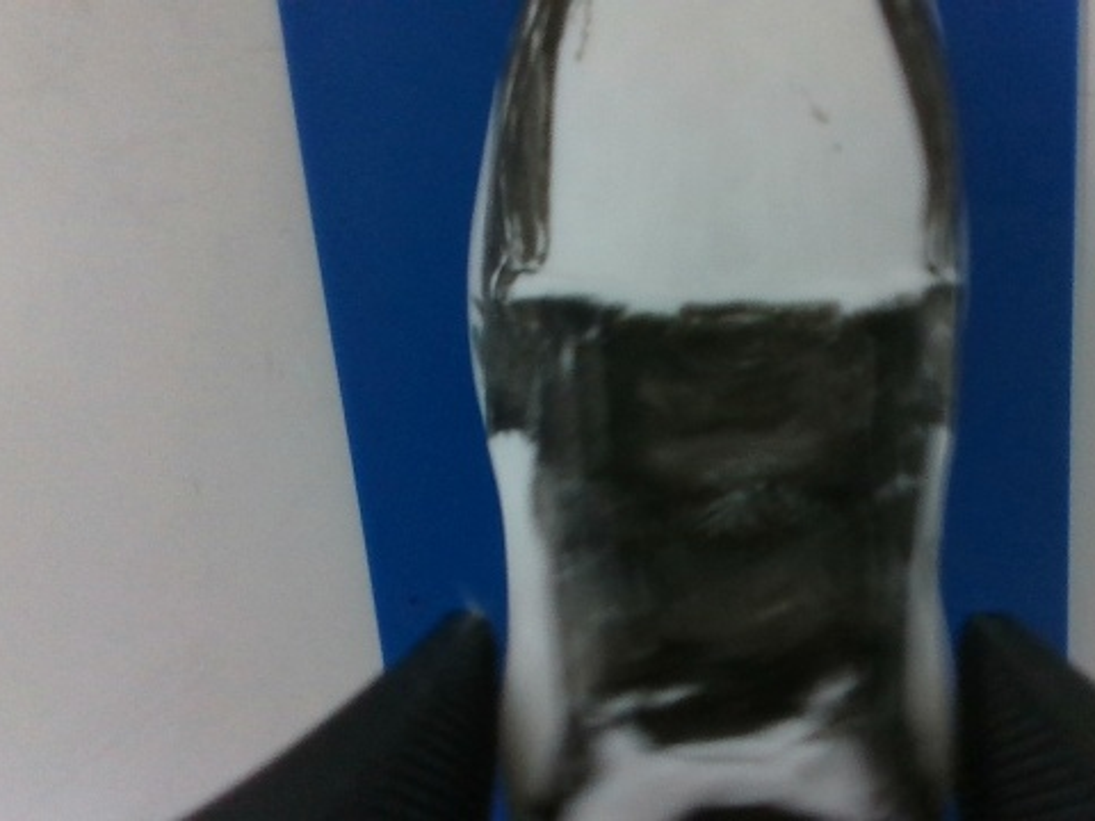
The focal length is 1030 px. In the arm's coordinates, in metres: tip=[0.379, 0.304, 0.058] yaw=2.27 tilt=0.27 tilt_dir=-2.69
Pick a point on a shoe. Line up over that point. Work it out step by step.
Shoe: at (719, 343)
Spot straight below the gripper: (721, 693)
Error right in the picture ≈ -0.004 m
Error up in the picture ≈ 0.041 m
Picture right, in the arm's axes = (cos(yaw), sin(yaw)) = (cos(2.27), sin(2.27)) = (-0.644, 0.765)
Picture up, in the arm's axes = (-sin(yaw), cos(yaw)) = (-0.765, -0.644)
Move = error right × picture right + error up × picture up = -0.004 × (-0.644, 0.765) + 0.041 × (-0.765, -0.644) = (-0.029, -0.029) m
Goal = tip + move = (0.379, 0.304) + (-0.029, -0.029) = (0.350, 0.275) m
Length of the move = √((-0.029)² + (-0.029)²) = 0.041 m
Lined up before moving (within 0.02 m)? 0.041 ≥ 0.02, so no
